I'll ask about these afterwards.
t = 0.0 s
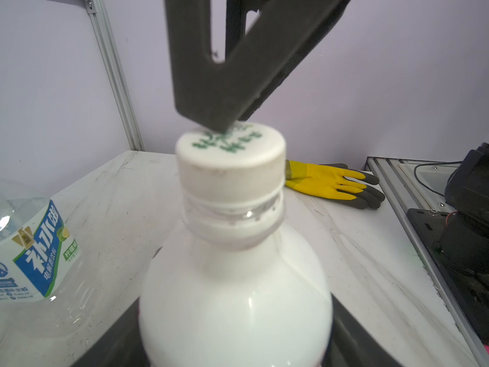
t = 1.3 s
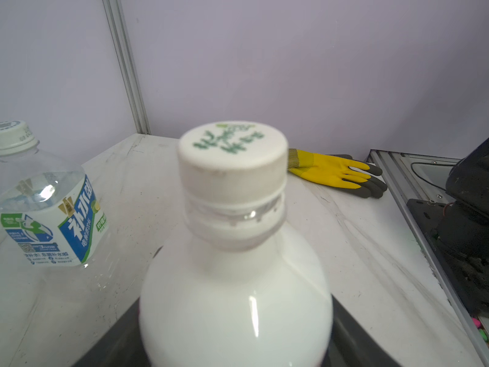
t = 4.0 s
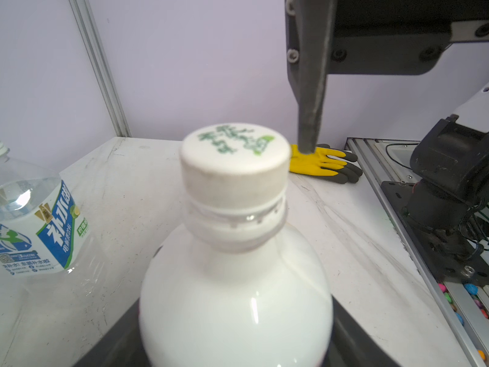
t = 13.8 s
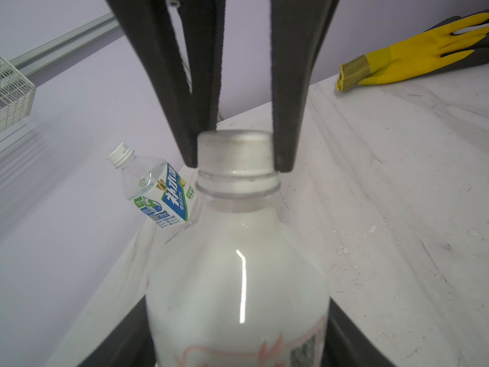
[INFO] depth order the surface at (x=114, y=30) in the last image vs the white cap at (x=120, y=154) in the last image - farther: the surface at (x=114, y=30) in the last image
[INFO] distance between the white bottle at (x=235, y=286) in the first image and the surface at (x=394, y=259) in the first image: 13.4 inches
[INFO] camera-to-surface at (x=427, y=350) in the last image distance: 6.1 inches
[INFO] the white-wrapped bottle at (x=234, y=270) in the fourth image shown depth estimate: 2.6 inches
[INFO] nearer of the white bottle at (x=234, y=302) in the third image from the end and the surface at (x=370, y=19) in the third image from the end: the white bottle at (x=234, y=302) in the third image from the end
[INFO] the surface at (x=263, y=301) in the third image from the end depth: 2.4 inches
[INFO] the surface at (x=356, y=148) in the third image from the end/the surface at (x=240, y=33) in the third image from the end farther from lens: the surface at (x=356, y=148) in the third image from the end
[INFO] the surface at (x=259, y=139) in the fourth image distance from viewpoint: 2.7 inches
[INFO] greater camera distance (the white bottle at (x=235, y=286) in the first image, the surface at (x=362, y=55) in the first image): the surface at (x=362, y=55) in the first image
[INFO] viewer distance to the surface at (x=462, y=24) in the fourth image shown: 12.7 inches
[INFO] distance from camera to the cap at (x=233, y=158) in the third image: 1.9 inches
